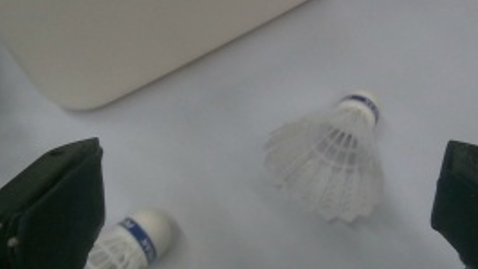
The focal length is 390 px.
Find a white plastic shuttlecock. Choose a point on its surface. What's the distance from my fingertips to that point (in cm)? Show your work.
Where the fingertips would meet: at (259, 161), depth ≈ 11.2 cm
White plastic shuttlecock: at (323, 161), depth ≈ 23.6 cm
Ahead = object depth - fingertip depth = 23.6 - 11.2 = 12.4 cm
Right of the fingertips ≈ 4.8 cm
Down from the fingertips ≈ 0.7 cm
Straight-line distance = √(ahead² + right² + down²) = √(12.4² + 4.8² + 0.7²) = 13.3 cm
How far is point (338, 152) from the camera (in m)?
0.238
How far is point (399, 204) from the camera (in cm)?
22.6
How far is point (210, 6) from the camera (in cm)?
23.4
